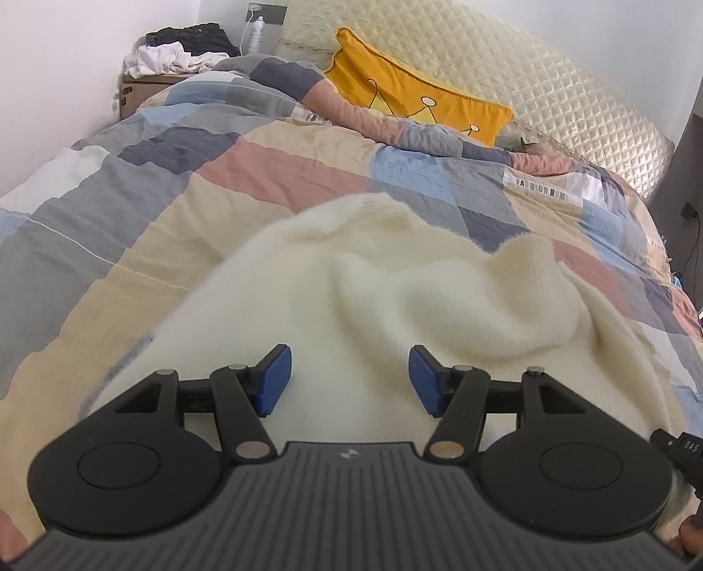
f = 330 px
[INFO] point (558, 519) depth value: 0.034 m.
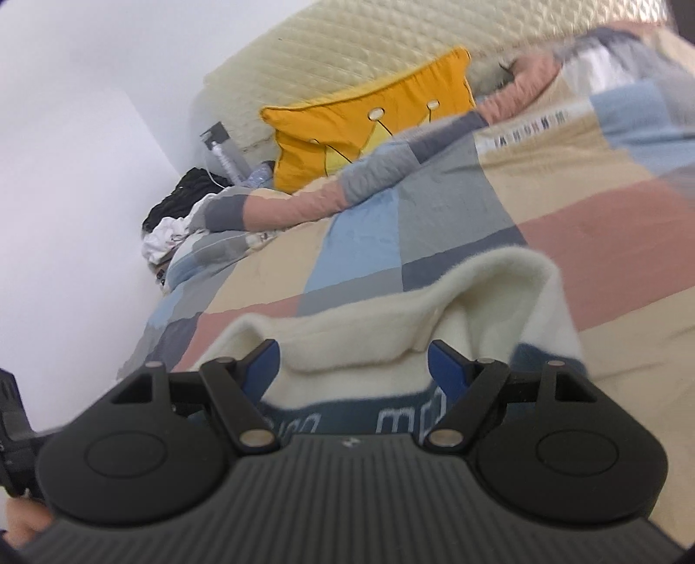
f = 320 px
[INFO] point (315, 104) depth value: 0.881 m.
